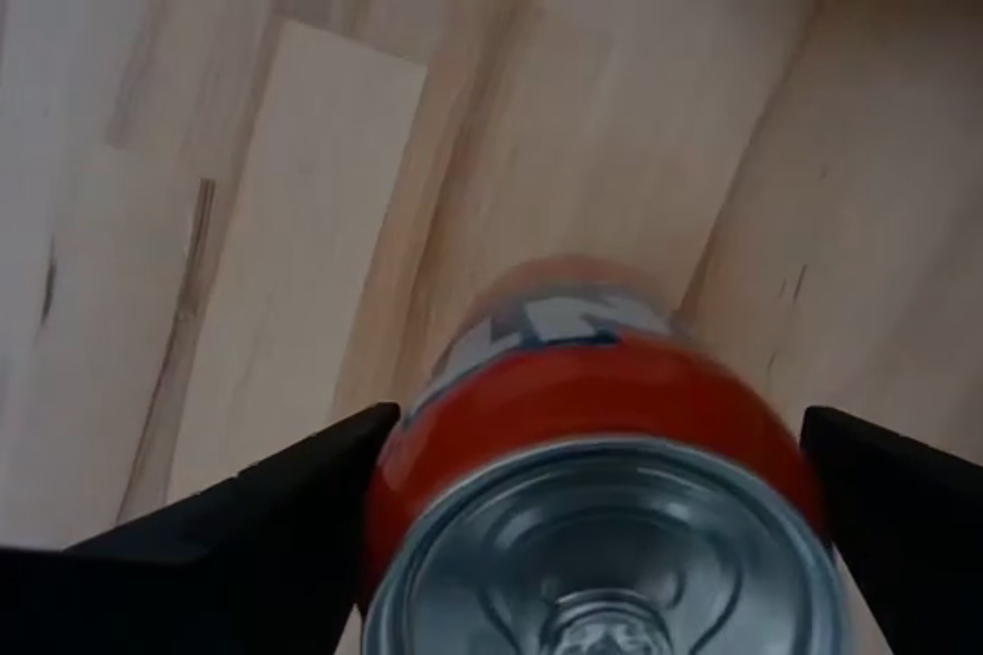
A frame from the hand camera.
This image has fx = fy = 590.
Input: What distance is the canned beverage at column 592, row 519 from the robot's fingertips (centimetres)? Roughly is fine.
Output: 4 centimetres
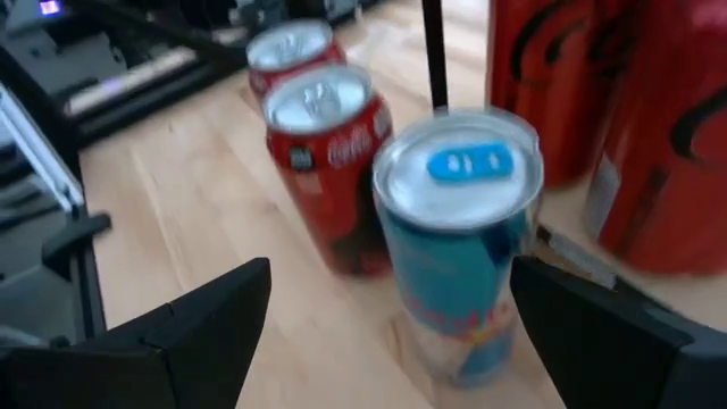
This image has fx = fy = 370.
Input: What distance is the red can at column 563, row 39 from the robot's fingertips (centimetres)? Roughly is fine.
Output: 12 centimetres
